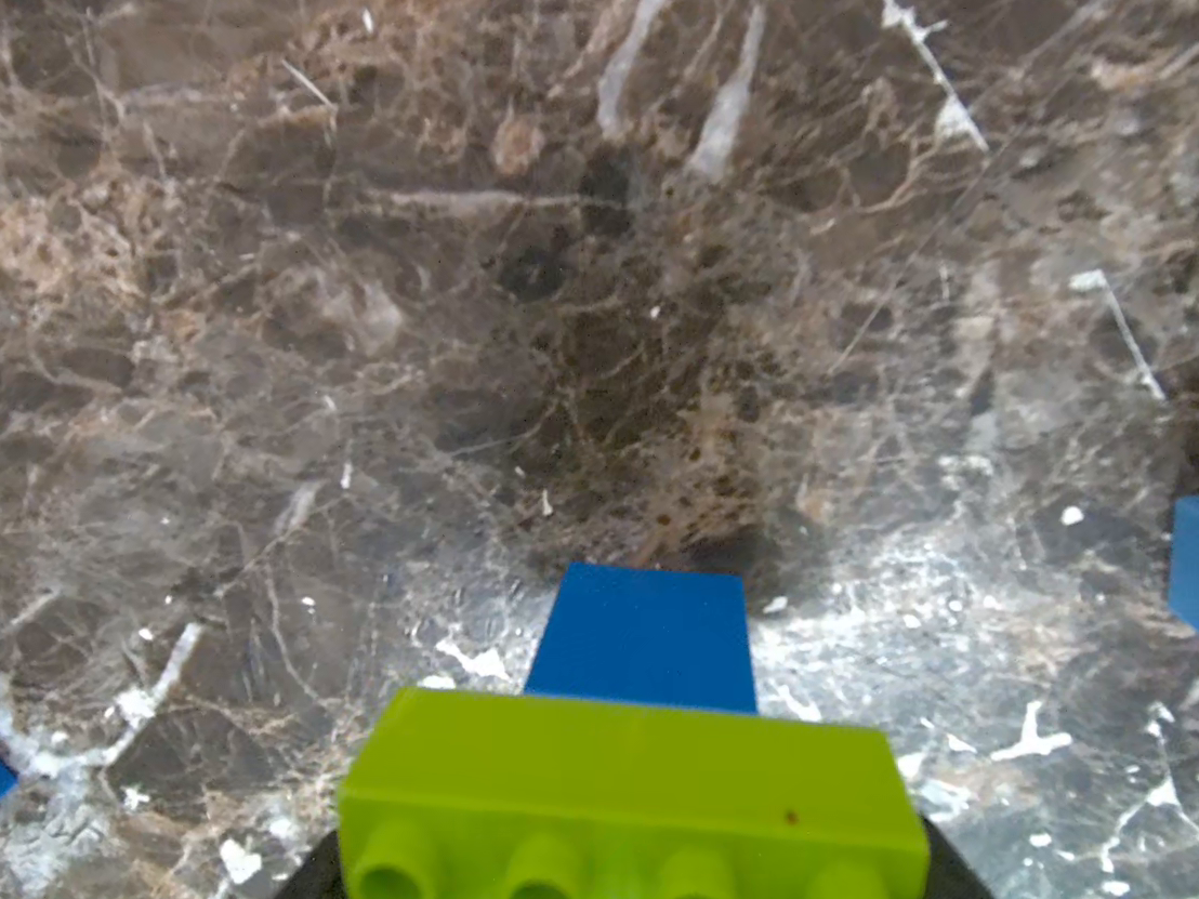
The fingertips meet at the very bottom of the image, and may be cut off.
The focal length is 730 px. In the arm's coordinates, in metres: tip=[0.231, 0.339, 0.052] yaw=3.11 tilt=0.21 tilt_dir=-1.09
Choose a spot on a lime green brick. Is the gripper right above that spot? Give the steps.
Lime green brick: pixel (633, 880)
Where the gripper would land: (631, 861)
Error right in the picture ≈ 0.002 m
Error up in the picture ≈ 0.012 m, after correcting for the viewing angle (in raw pixels, the point is below the landing spot)
Picture right, in the arm's axes = (cos(yaw), sin(yaw)) = (cos(3.11), sin(3.11)) = (-1.000, 0.032)
Picture up, in the arm's axes = (-sin(yaw), cos(yaw)) = (-0.032, -1.000)
Move = error right × picture right + error up × picture up = 0.002 × (-1.000, 0.032) + 0.012 × (-0.032, -1.000) = (-0.002, -0.012) m
Target = tip + move = (0.231, 0.339) + (-0.002, -0.012) = (0.229, 0.327) m
Distance to move = √((-0.002)² + (-0.012)²) = 0.012 m
Lined up (within 0.02 m)? 0.012 < 0.02, so yes
